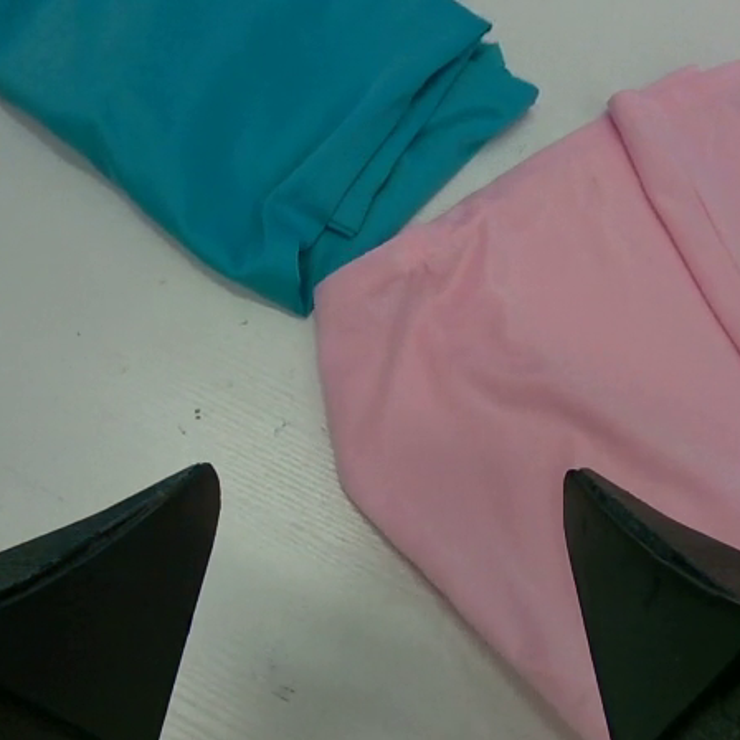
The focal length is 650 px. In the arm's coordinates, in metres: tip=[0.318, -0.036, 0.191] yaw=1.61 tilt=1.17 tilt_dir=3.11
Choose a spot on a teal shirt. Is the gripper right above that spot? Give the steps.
Teal shirt: at (279, 131)
Going straight down, the gripper lands at: (350, 537)
Offset right in the image ≈ -0.046 m
Offset up in the image ≈ 0.202 m
Image right, in the arm's axes = (cos(yaw), sin(yaw)) = (cos(1.61), sin(1.61)) = (-0.039, 0.999)
Image up, in the arm's axes = (-sin(yaw), cos(yaw)) = (-0.999, -0.039)
Move = offset right × image right + offset up × image up = -0.046 × (-0.039, 0.999) + 0.202 × (-0.999, -0.039) = (-0.200, -0.054) m
Target = tip + move = (0.318, -0.036) + (-0.200, -0.054) = (0.118, -0.090) m
Length of the move = √((-0.200)² + (-0.054)²) = 0.207 m
Lined up (within 0.02 m)? 0.207 ≥ 0.02, so no
